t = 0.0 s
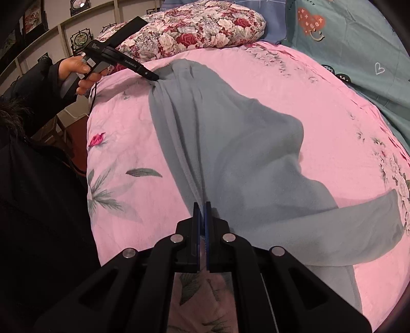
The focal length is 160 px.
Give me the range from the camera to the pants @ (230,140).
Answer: Roughly 7.2 inches
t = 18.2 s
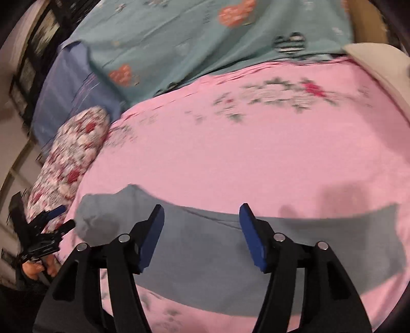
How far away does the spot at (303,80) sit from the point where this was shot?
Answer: Roughly 13.7 inches
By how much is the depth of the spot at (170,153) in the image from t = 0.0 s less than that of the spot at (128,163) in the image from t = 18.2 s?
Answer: 11.2 inches
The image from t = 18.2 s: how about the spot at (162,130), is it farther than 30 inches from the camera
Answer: Nope
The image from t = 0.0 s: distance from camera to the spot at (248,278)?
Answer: Roughly 2.0 inches
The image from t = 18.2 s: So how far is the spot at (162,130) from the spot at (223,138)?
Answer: Roughly 9.4 inches
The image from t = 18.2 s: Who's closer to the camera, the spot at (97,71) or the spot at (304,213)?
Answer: The spot at (304,213)
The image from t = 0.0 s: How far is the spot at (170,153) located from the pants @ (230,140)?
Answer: Roughly 2.8 inches
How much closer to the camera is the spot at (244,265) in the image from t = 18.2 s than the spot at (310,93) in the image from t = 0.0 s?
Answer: 5.4 inches
